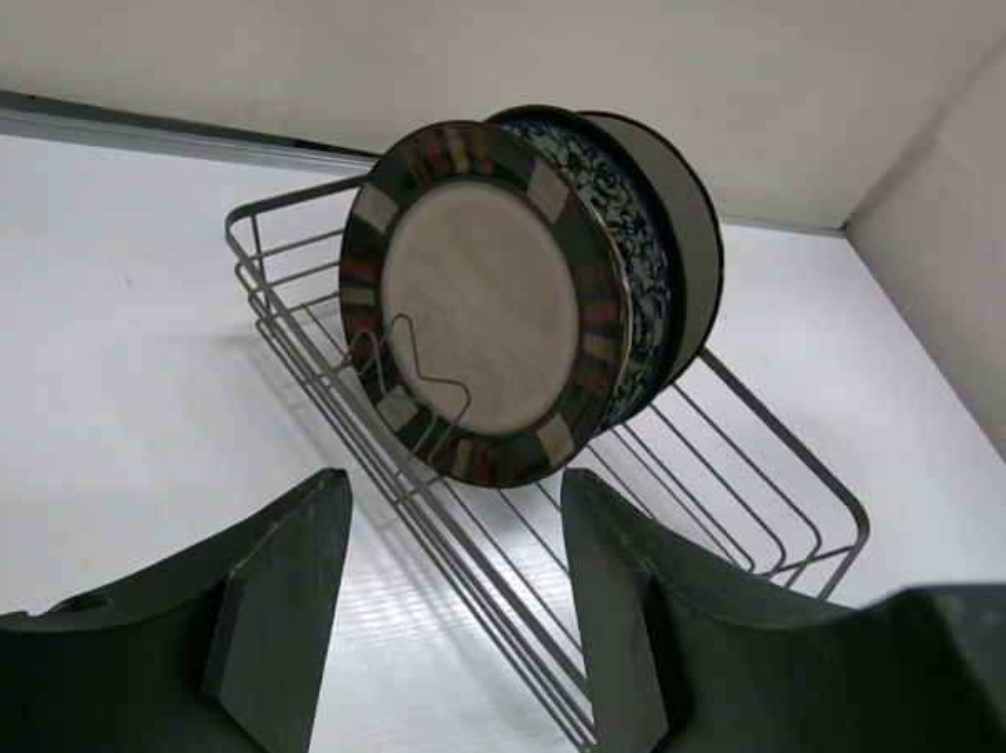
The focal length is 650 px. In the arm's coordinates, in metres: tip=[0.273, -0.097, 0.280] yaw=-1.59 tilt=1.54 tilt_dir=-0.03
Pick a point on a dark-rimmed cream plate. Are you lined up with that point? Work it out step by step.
Dark-rimmed cream plate: at (483, 300)
Spot straight below the gripper: (320, 722)
Gap right in the picture ~ 0.053 m
Gap up in the picture ~ 0.216 m
Picture right, in the arm's axes = (cos(yaw), sin(yaw)) = (cos(-1.59), sin(-1.59)) = (-0.019, -1.000)
Picture up, in the arm's axes = (-sin(yaw), cos(yaw)) = (1.000, -0.019)
Move = gap right * picture right + gap up * picture up = 0.053 * (-0.019, -1.000) + 0.216 * (1.000, -0.019) = (0.215, -0.057) m
Goal = tip + move = (0.273, -0.097) + (0.215, -0.057) = (0.488, -0.154) m
Length of the move = sqrt(0.215**2 + (-0.057)**2) = 0.222 m
Lined up (within 0.02 m)? 0.222 >= 0.02, so no
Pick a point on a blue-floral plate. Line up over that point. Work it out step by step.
Blue-floral plate: at (622, 250)
Spot straight below the gripper: (320, 722)
Gap right in the picture ~ 0.117 m
Gap up in the picture ~ 0.215 m
Picture right, in the arm's axes = (cos(yaw), sin(yaw)) = (cos(-1.59), sin(-1.59)) = (-0.019, -1.000)
Picture up, in the arm's axes = (-sin(yaw), cos(yaw)) = (1.000, -0.019)
Move = gap right * picture right + gap up * picture up = 0.117 * (-0.019, -1.000) + 0.215 * (1.000, -0.019) = (0.213, -0.121) m
Goal = tip + move = (0.273, -0.097) + (0.213, -0.121) = (0.486, -0.218) m
Length of the move = sqrt(0.213**2 + (-0.121)**2) = 0.245 m
Lined up before the move (within 0.02 m)? 0.245 >= 0.02, so no
